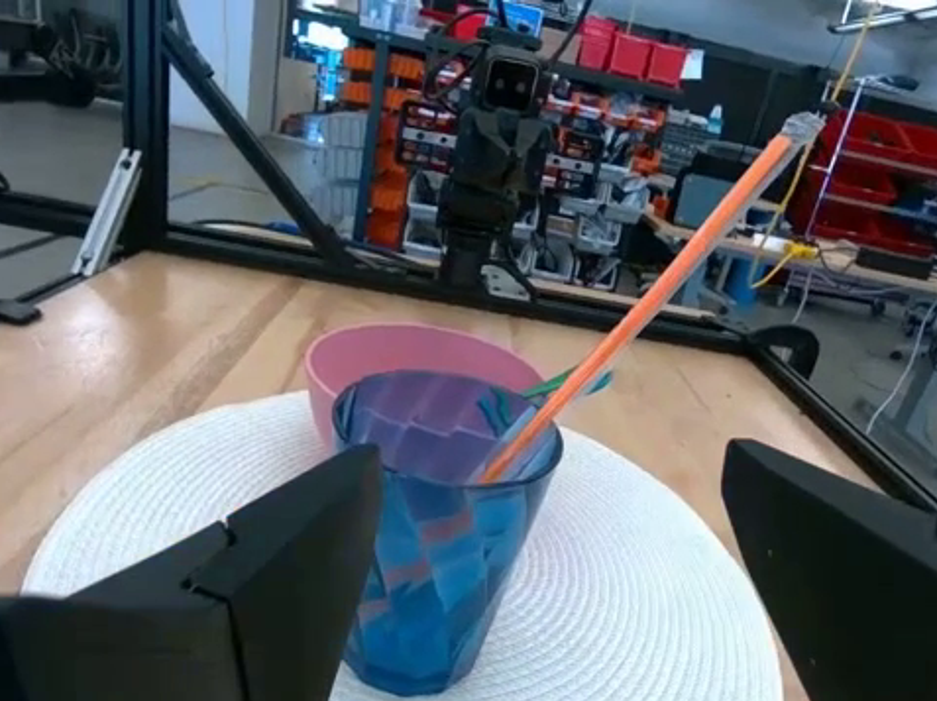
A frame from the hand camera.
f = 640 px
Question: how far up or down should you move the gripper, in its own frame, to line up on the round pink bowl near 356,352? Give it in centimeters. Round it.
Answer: down: 9 cm

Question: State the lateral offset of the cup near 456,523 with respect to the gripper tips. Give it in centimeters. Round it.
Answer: left: 2 cm

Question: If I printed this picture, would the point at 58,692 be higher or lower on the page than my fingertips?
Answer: lower

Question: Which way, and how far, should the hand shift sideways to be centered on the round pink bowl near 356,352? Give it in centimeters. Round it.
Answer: left: 10 cm

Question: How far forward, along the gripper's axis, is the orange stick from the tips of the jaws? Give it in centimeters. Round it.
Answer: 12 cm

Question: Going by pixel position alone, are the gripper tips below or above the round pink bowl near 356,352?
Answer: below

